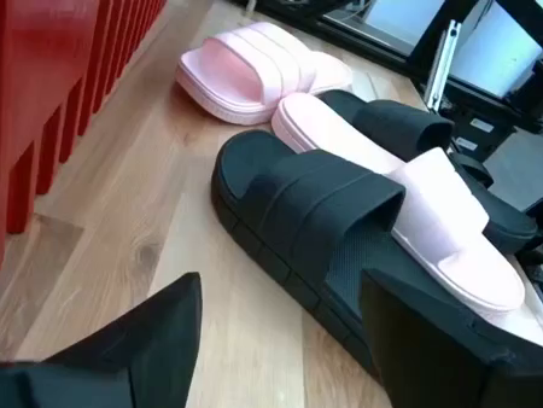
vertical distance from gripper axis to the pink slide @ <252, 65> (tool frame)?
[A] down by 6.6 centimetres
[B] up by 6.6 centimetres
B
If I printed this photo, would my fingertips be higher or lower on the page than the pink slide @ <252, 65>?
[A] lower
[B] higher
A
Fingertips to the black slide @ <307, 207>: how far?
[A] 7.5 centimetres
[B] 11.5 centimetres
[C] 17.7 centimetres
B
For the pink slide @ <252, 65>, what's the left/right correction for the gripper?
Left by 0.8 centimetres.
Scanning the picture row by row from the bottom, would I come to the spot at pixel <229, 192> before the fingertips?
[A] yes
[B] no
B
